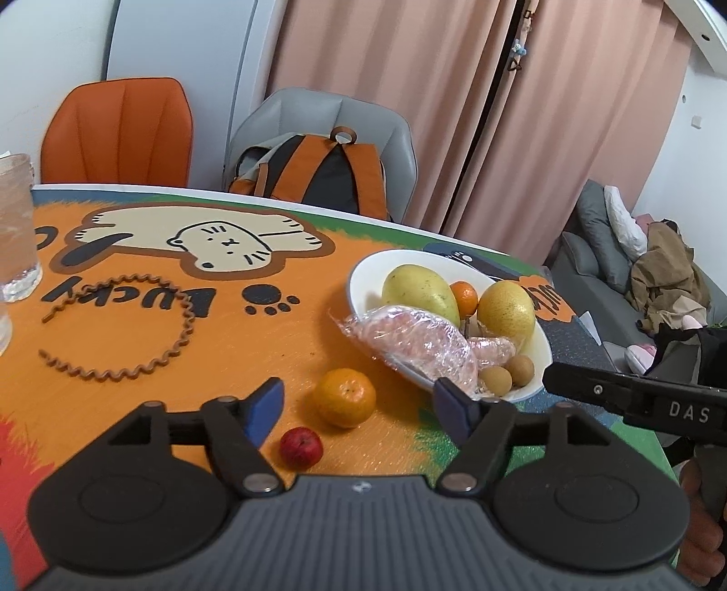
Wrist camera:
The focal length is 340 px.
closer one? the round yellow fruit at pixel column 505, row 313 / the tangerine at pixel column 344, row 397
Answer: tangerine
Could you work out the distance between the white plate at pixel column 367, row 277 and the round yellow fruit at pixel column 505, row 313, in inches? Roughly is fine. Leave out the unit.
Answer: 5
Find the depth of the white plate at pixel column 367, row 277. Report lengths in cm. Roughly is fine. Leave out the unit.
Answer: 31
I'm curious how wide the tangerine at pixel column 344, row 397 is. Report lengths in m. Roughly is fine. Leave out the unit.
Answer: 0.04
